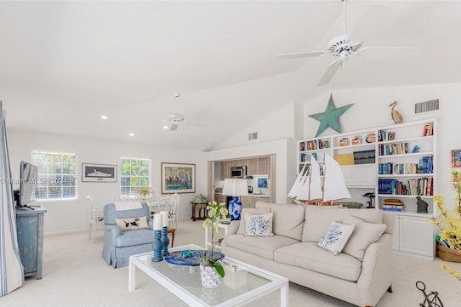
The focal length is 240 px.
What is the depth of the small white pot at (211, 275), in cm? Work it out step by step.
Endpoints: (210, 266), (210, 288)
Real size ≈ 18.8 cm
Size in pixels = 288 - 266 = 22 px
Distance from the camera = focal length · real size / size in pixels = 240 · 18.8 / 22 = 205.1 cm
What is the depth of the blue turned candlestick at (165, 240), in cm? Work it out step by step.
Endpoints: (164, 226), (165, 256)
Real size ≈ 33.3 cm
Size in pixels = √((165 - 164)² + (256 - 226)²) = 30 px
Distance from the camera = focal length · real size / size in pixels = 240 · 33.3 / 30 = 266.4 cm
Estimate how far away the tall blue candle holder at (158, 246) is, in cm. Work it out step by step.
Endpoints: (157, 229), (157, 262)
Real size ≈ 35.0 cm
Size in pixels = 262 - 229 = 33 px
Distance from the camera = focal length · real size / size in pixels = 240 · 35.0 / 33 = 254.5 cm
